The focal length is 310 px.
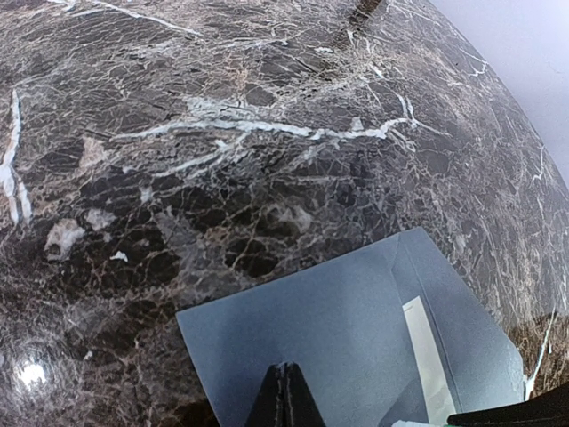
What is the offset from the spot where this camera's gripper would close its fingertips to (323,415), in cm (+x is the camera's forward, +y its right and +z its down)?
(0.4, 1.5, 2.1)

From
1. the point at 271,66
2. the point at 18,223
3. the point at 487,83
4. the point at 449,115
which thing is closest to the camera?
the point at 18,223

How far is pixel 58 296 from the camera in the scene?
8.1 centimetres

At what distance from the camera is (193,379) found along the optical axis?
0.088m

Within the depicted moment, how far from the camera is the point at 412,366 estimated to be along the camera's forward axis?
0.117 m

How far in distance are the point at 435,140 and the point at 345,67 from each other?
0.273 feet

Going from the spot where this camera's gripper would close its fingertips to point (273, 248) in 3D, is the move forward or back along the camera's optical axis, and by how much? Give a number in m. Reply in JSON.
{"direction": "forward", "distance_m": 0.025}

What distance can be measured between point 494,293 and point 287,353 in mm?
151

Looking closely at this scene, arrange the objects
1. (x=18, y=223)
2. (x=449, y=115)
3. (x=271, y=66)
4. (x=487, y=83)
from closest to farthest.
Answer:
1. (x=18, y=223)
2. (x=271, y=66)
3. (x=449, y=115)
4. (x=487, y=83)

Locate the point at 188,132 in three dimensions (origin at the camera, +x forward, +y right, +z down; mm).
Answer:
(124, -38, -35)

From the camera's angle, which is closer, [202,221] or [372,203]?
[202,221]

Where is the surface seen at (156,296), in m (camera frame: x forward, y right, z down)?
(0.094, -0.040, 0.027)

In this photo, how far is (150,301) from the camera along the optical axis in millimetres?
93

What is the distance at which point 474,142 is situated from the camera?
228 millimetres

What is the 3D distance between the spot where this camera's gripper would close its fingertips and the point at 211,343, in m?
0.027

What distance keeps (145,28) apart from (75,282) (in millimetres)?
141

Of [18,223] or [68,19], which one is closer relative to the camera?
[18,223]

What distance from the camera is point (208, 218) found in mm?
113

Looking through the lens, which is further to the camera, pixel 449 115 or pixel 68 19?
pixel 449 115

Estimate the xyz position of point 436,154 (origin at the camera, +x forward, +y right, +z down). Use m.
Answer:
(0.189, 0.110, -0.042)

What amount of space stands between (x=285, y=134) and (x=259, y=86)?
3.3 cm

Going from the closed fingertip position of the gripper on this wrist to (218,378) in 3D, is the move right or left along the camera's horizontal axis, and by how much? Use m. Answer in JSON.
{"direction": "left", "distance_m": 0.022}

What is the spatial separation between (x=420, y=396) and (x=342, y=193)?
10.4cm

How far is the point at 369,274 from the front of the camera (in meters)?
0.128

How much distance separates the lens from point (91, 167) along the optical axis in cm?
10.2

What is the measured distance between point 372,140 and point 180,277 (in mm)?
128

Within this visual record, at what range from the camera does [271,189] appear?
128mm
